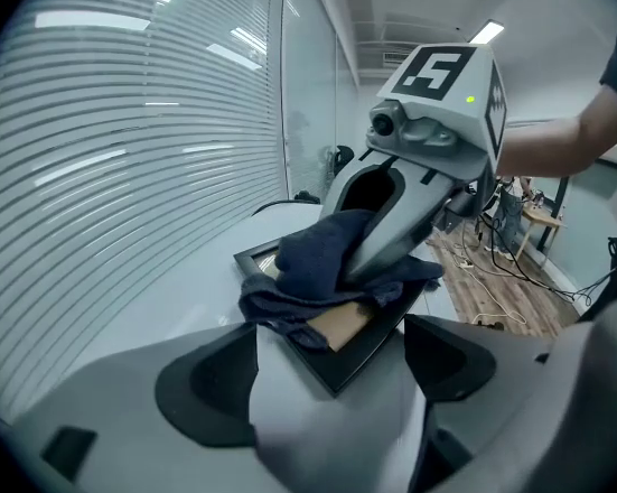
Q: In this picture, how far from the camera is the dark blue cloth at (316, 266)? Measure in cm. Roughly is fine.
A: Approximately 11 centimetres.
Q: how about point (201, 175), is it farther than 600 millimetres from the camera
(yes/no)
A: no
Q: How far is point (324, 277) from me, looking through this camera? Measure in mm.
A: Close to 112 millimetres.
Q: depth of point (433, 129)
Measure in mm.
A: Close to 88 millimetres.
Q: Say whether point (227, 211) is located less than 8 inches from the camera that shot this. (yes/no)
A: no
